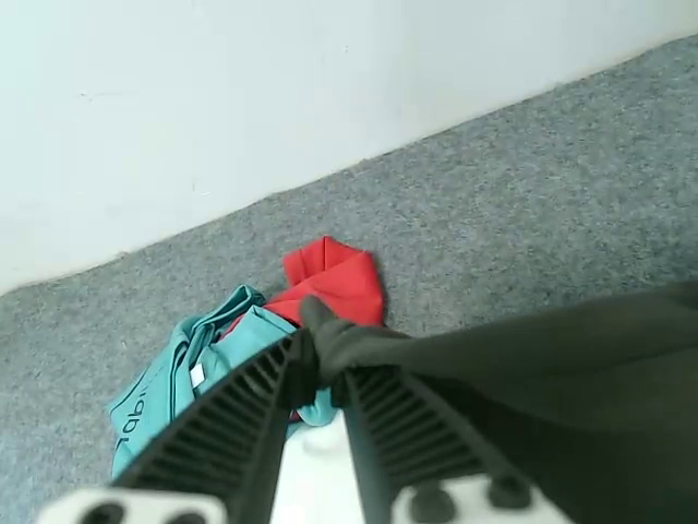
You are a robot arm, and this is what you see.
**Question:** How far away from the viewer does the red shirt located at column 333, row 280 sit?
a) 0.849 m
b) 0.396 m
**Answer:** b)

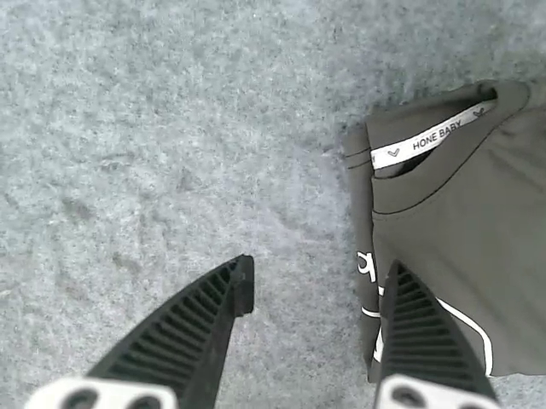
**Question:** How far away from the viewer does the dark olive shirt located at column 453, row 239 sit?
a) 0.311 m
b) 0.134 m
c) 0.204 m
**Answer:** c)

